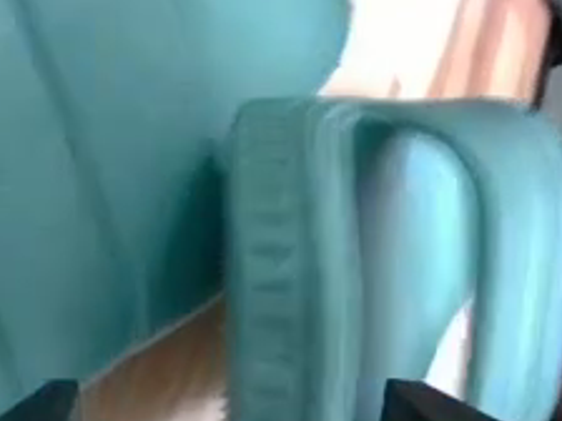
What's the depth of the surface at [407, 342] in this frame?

Roughly 0.141 m from the viewpoint.

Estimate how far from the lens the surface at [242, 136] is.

0.141 m or so.

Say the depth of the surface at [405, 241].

About 0.142 m.

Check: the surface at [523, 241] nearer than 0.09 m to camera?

no

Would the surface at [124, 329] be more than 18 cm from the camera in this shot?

no

